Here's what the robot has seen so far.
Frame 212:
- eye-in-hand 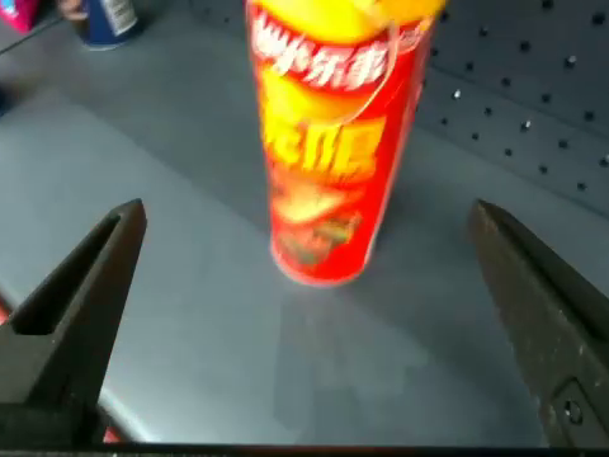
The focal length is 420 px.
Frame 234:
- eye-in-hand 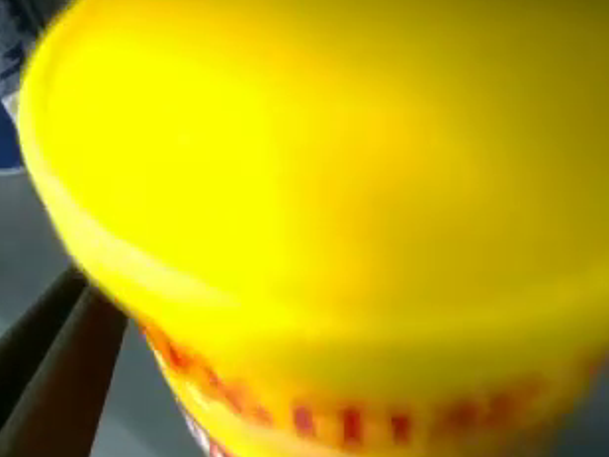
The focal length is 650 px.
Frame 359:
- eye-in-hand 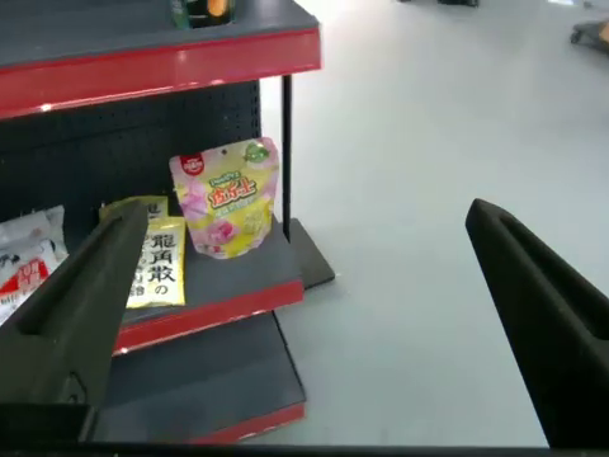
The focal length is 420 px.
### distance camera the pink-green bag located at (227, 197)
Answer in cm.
Close to 67.4cm.

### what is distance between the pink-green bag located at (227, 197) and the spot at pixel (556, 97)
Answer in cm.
Around 217.2cm, point to point.

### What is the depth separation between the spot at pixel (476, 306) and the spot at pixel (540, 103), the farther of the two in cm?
Something like 81.3cm.

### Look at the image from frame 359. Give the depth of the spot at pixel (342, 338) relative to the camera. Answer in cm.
Maybe 122.1cm.

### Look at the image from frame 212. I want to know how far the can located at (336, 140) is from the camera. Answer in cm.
14.7cm from the camera.

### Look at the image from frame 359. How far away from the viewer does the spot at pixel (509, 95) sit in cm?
Roughly 218.4cm from the viewpoint.

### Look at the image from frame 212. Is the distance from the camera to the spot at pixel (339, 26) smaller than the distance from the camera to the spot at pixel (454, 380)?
Yes.

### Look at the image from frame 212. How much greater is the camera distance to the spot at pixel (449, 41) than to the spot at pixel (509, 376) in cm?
Estimated 5.4cm.

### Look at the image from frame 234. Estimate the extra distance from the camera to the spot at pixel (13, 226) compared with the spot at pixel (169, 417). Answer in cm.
Depth difference is 8.0cm.

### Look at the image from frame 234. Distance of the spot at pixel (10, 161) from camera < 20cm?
No.

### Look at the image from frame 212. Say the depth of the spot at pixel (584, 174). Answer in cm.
Its depth is about 28.9cm.

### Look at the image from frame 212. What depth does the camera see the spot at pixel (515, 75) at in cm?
Estimated at 27.9cm.

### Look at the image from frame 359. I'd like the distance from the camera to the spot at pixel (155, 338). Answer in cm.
65.8cm.

